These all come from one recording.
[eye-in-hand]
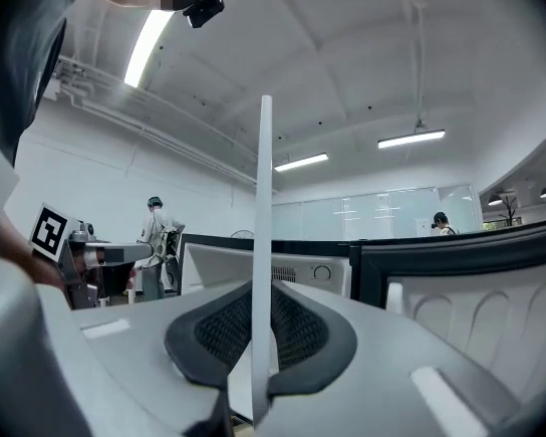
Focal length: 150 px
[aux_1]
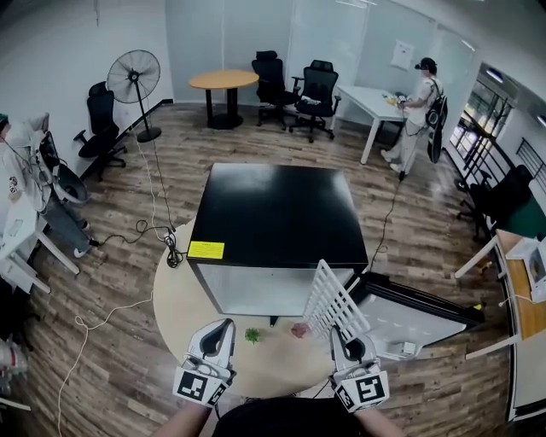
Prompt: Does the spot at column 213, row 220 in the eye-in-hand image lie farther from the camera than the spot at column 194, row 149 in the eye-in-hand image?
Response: Yes.

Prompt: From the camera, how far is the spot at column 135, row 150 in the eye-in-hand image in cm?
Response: About 212 cm.

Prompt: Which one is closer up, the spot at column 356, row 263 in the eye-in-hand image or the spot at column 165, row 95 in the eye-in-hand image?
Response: The spot at column 356, row 263 in the eye-in-hand image.

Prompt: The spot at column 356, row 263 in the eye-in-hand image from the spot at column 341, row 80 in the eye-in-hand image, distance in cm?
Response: About 325 cm.

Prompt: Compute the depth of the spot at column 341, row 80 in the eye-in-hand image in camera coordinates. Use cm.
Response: About 196 cm.

